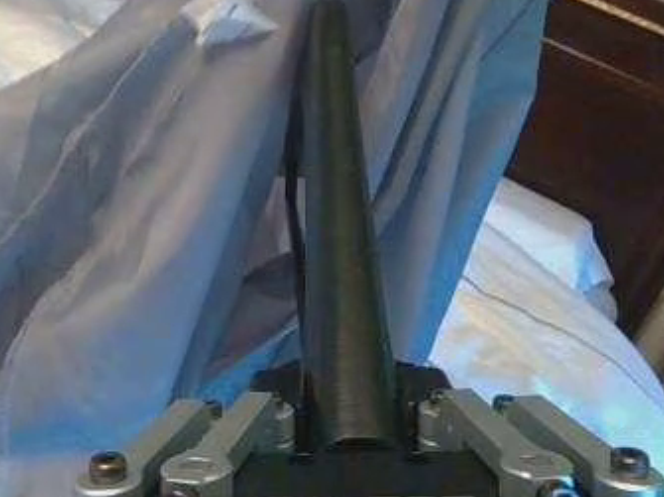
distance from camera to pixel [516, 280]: 3.4 feet
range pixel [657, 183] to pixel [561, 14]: 1.4 feet
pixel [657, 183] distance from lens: 5.6 feet
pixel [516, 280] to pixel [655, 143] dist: 2.8 feet
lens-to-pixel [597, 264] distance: 5.4 feet
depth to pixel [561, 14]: 5.7 feet
